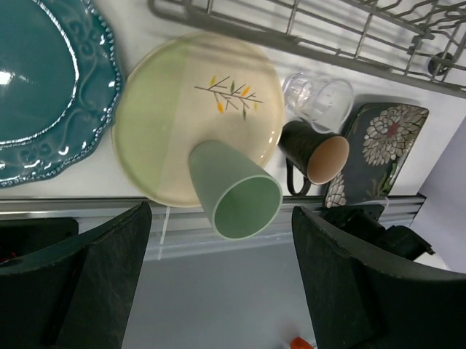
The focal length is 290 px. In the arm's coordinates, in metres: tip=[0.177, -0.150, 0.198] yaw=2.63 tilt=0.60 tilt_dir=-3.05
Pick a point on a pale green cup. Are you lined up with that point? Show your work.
Pale green cup: pixel (240, 196)
Going straight down, the gripper lands at: (138, 108)
Offset right in the image ≈ 0.085 m
Offset up in the image ≈ -0.099 m
Image right, in the arm's axes = (cos(yaw), sin(yaw)) = (cos(2.63), sin(2.63)) = (-0.872, 0.490)
Image up, in the arm's axes = (-sin(yaw), cos(yaw)) = (-0.490, -0.872)
Move = offset right · image right + offset up · image up = 0.085 · (-0.872, 0.490) + (-0.099) · (-0.490, -0.872) = (-0.026, 0.128) m
Target = tip + move = (0.177, -0.150) + (-0.026, 0.128) = (0.151, -0.022) m
Length of the move = √((-0.026)² + 0.128²) = 0.131 m
Lined up (within 0.02 m)? 0.131 ≥ 0.02, so no
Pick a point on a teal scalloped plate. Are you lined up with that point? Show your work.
Teal scalloped plate: pixel (62, 83)
Going straight down, the gripper lands at: (138, 108)
Offset right in the image ≈ -0.061 m
Offset up in the image ≈ 0.032 m
Image right, in the arm's axes = (cos(yaw), sin(yaw)) = (cos(2.63), sin(2.63)) = (-0.872, 0.490)
Image up, in the arm's axes = (-sin(yaw), cos(yaw)) = (-0.490, -0.872)
Move = offset right · image right + offset up · image up = -0.061 · (-0.872, 0.490) + 0.032 · (-0.490, -0.872) = (0.038, -0.058) m
Target = tip + move = (0.177, -0.150) + (0.038, -0.058) = (0.215, -0.208) m
Length of the move = √(0.038² + (-0.058)²) = 0.069 m
Lined up (within 0.02 m)? 0.069 ≥ 0.02, so no
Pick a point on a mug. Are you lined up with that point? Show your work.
Mug: pixel (319, 155)
Going straight down, the gripper lands at: (138, 108)
Offset right in the image ≈ 0.190 m
Offset up in the image ≈ -0.068 m
Image right, in the arm's axes = (cos(yaw), sin(yaw)) = (cos(2.63), sin(2.63)) = (-0.872, 0.490)
Image up, in the arm's axes = (-sin(yaw), cos(yaw)) = (-0.490, -0.872)
Move = offset right · image right + offset up · image up = 0.190 · (-0.872, 0.490) + (-0.068) · (-0.490, -0.872) = (-0.132, 0.152) m
Target = tip + move = (0.177, -0.150) + (-0.132, 0.152) = (0.045, 0.002) m
Length of the move = √((-0.132)² + 0.152²) = 0.201 m
Lined up (within 0.02 m)? 0.201 ≥ 0.02, so no
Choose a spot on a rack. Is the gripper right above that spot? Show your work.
Rack: pixel (405, 41)
Going straight down, the gripper lands at: (138, 108)
Offset right in the image ≈ 0.401 m
Offset up in the image ≈ 0.044 m
Image right, in the arm's axes = (cos(yaw), sin(yaw)) = (cos(2.63), sin(2.63)) = (-0.872, 0.490)
Image up, in the arm's axes = (-sin(yaw), cos(yaw)) = (-0.490, -0.872)
Move = offset right · image right + offset up · image up = 0.401 · (-0.872, 0.490) + 0.044 · (-0.490, -0.872) = (-0.371, 0.158) m
Target = tip + move = (0.177, -0.150) + (-0.371, 0.158) = (-0.194, 0.008) m
Length of the move = √((-0.371)² + 0.158²) = 0.403 m
Lined up (within 0.02 m)? 0.403 ≥ 0.02, so no
